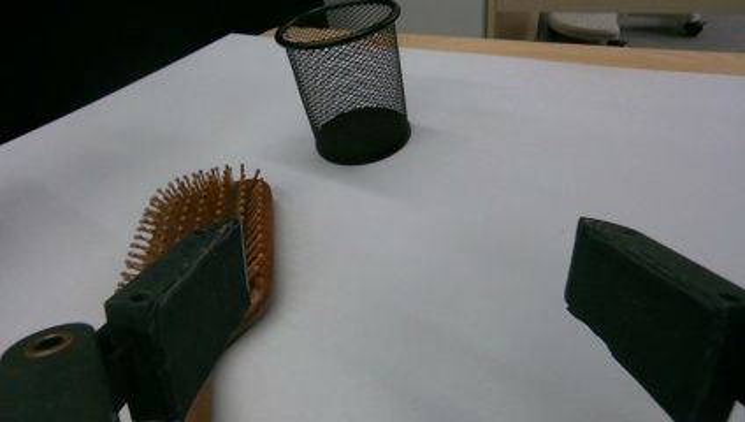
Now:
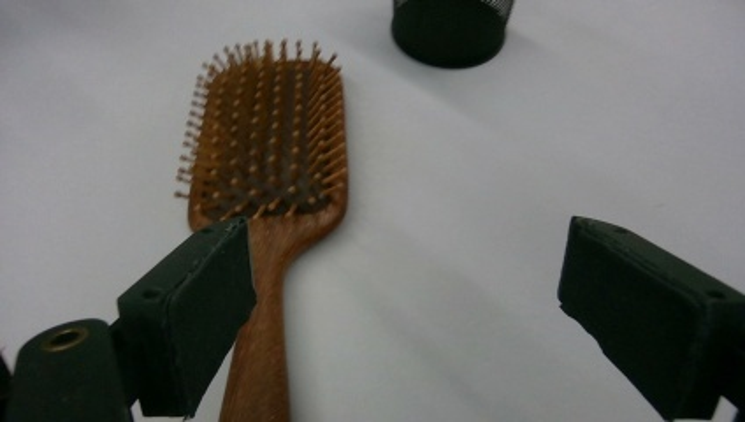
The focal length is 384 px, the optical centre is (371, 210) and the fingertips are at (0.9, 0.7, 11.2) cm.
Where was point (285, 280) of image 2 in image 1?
[217, 371]
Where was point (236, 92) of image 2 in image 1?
[182, 210]
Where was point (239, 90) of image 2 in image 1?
[185, 208]
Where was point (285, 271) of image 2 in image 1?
[213, 360]
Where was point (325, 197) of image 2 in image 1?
[250, 283]
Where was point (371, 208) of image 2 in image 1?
[300, 289]
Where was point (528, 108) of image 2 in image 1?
[437, 179]
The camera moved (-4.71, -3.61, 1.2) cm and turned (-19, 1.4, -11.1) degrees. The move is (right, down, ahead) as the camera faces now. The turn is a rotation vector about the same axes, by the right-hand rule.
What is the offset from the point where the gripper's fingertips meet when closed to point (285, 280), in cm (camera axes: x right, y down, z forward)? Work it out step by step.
Same point in image 1: (217, 371)
Lens distortion: small
With the camera's turn undone = (217, 371) rotated by (19, -1.4, 11.1) degrees = (202, 206)
Disparity in x = 202 - 285 = -83 px
Pixels from centre = 202 - 371 = -169 px
Depth = (focal length * move right - pixels from centre * move ahead) / disparity = (384 * (-4.71) - (-169) * 1.2) / (-83) = (-1808.64 - (-202.8)) / (-83) = -1605.84 / (-83) = 19.3 cm
Right of the camera = (x - centre x) * depth / focal length = (285 - 371) * 19.3 / 384 = -4.3 cm
Down from the camera = (y - centre y) * depth / focal length = (280 - 210) * 19.3 / 384 = 3.5 cm
From the fingertips = (right, down, depth) - fingertips = (-4.3, 3.5, 19.3) - (0.9, 0.7, 11.2) = (-5.2, 2.8, 8.1) cm
Between the fingers? no
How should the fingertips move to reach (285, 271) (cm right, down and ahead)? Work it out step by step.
Same point in image 1: (213, 360)
Lens distortion: small
With the camera's turn undone = (213, 360) rotated by (19, -1.4, 11.1) degrees = (198, 195)
Disparity in x = 198 - 285 = -87 px
Pixels from centre = 198 - 371 = -173 px
Depth = (focal length * move right - pixels from centre * move ahead) / disparity = (384 * (-4.71) - (-173) * 1.2) / (-87) = (-1808.64 - (-207.6)) / (-87) = -1601.04 / (-87) = 18.4 cm
Right of the camera = (x - centre x) * depth / focal length = (285 - 371) * 18.4 / 384 = -4.1 cm
Down from the camera = (y - centre y) * depth / focal length = (271 - 210) * 18.4 / 384 = 2.9 cm
From the fingertips = (right, down, depth) - fingertips = (-4.1, 2.9, 18.4) - (0.9, 0.7, 11.2) = (-5.0, 2.2, 7.2) cm
Between the fingers? no
